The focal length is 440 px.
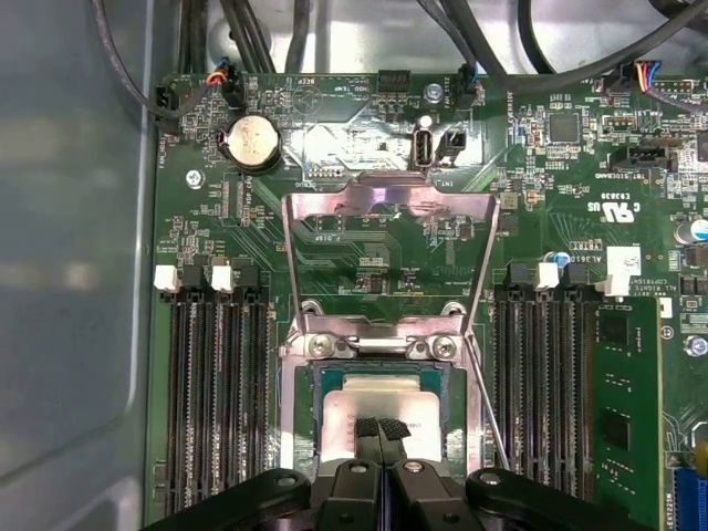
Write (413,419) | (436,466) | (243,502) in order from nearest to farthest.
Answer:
(243,502) < (436,466) < (413,419)

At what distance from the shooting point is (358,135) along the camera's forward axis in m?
0.17

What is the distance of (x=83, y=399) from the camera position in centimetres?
13.5

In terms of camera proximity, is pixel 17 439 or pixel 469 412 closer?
pixel 17 439

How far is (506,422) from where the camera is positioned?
0.17 metres

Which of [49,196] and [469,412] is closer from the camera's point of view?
[49,196]

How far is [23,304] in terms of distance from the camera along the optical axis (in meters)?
0.11

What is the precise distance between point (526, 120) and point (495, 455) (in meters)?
0.13

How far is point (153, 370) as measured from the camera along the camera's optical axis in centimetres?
16.9

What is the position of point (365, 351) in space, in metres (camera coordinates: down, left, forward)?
(0.030, -0.005, 0.163)

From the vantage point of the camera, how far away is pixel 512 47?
0.19 m

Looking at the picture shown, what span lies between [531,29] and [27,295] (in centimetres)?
20.4

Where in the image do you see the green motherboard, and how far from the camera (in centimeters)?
(333, 238), 17.2 centimeters

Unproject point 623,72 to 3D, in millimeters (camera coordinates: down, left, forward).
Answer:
(-75, -103, 164)

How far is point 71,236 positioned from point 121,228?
27 mm

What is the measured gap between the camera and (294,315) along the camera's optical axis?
6.62 inches

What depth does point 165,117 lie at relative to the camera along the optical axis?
0.16 m

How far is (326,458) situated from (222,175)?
115mm

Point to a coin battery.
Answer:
(251, 142)

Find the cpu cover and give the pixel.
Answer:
(387, 197)
